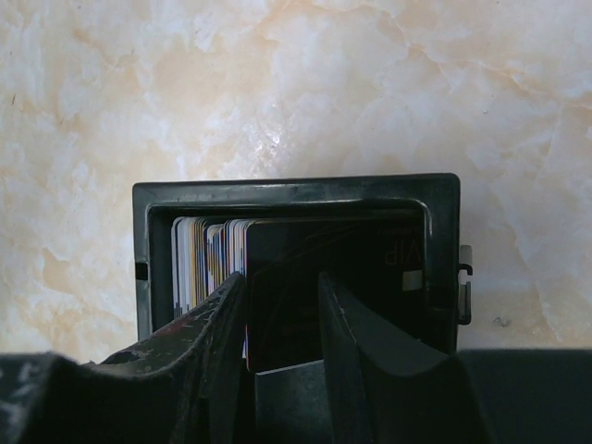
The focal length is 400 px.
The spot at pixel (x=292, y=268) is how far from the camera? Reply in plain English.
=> The estimated depth of the spot at pixel (x=292, y=268) from the camera is 13.7 cm.
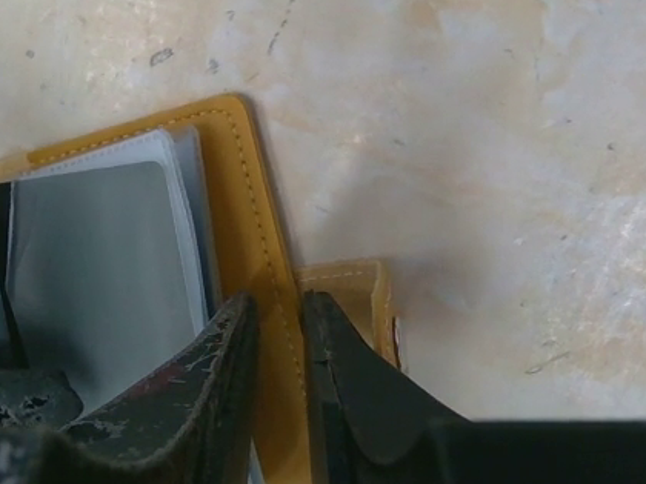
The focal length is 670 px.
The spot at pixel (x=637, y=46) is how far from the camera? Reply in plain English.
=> The estimated depth of the spot at pixel (x=637, y=46) from the camera is 12.9 cm.
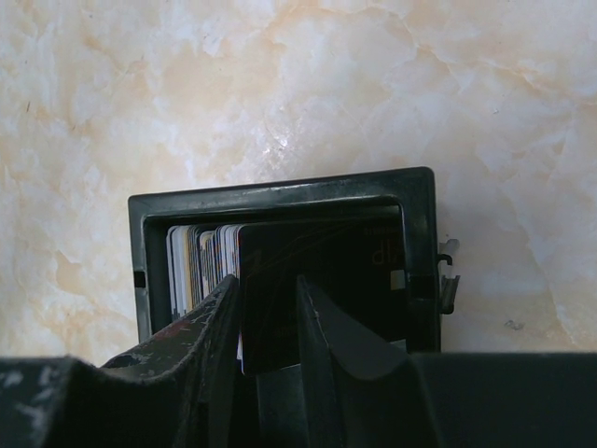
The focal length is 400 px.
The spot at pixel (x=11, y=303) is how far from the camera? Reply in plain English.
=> The estimated depth of the spot at pixel (x=11, y=303) from the camera is 33.1 cm.
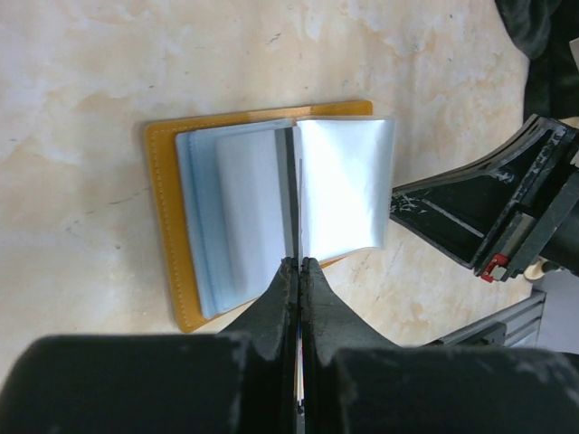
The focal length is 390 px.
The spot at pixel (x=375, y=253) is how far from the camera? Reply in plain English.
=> The estimated depth of the spot at pixel (x=375, y=253) from the camera is 30.8 cm.
